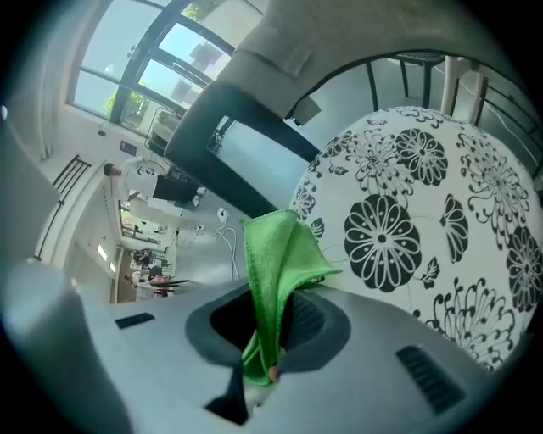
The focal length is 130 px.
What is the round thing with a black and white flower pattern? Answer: It looks like a round table or stool top with a floral covering.
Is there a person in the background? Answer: Yes, someone in a white top and dark bottoms is in the background on the left.
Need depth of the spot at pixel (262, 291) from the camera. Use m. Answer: The distance from the camera to the spot at pixel (262, 291) is 0.079 meters.
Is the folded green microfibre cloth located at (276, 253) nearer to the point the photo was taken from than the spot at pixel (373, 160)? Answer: yep
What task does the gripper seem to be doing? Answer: Picking up or moving a green cloth
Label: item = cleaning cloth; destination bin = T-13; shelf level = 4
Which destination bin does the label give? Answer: Bin T-13
